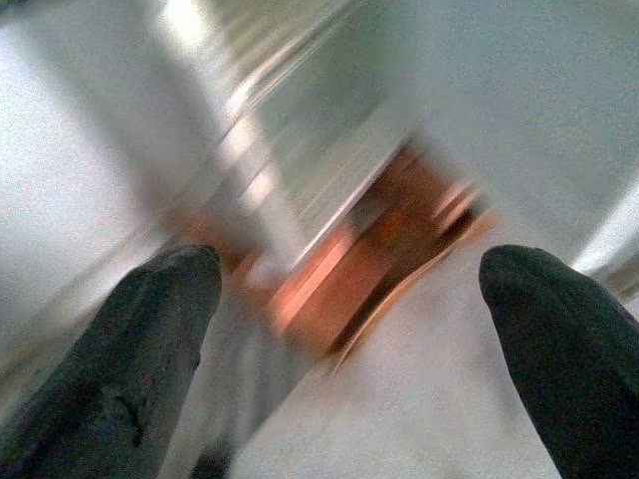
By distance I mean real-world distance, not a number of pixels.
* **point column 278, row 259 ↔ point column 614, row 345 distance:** 60 centimetres
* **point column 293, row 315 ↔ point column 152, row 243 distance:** 42 centimetres
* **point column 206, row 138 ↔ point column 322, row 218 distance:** 29 centimetres
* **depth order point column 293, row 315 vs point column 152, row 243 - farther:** Point column 152, row 243
